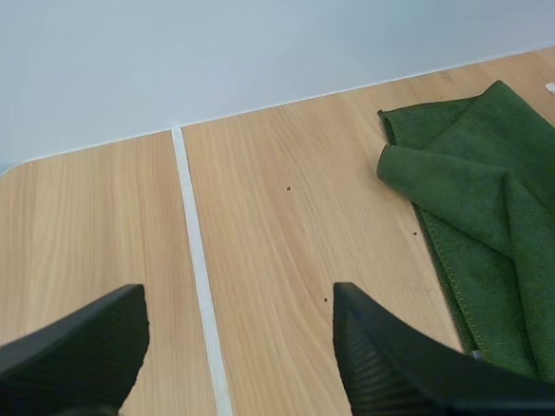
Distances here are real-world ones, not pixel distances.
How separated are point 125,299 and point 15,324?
1.029 feet

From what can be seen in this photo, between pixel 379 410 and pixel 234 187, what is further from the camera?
pixel 234 187

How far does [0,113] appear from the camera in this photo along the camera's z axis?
360 millimetres

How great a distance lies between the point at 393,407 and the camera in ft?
0.22

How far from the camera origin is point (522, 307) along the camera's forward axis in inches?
12.16

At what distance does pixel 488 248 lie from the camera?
33.4 cm

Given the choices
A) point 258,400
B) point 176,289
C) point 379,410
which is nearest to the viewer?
point 379,410

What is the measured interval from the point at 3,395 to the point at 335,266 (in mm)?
302

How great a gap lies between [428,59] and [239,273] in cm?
33.5

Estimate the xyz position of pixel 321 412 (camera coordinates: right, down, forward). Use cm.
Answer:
(3.5, 16.1, 29.0)

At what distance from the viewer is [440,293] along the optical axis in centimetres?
32.8

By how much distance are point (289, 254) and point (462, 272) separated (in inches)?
6.09

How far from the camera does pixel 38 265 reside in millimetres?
362

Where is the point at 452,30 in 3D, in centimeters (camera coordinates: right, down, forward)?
(19.6, -19.8, 40.7)

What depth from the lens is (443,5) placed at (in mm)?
373

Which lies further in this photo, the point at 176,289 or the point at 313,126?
the point at 313,126

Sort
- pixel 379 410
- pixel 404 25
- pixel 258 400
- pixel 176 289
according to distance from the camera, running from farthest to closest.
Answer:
pixel 404 25, pixel 176 289, pixel 258 400, pixel 379 410

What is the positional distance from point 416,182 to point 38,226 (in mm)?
390

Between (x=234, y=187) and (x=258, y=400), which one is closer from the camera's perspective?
(x=258, y=400)

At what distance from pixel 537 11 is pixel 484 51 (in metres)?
0.06

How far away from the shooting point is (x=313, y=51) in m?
0.39

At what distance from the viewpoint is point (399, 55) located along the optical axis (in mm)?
420

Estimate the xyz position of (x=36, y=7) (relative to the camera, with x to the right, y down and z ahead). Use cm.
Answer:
(-18.6, -15.6, 28.3)
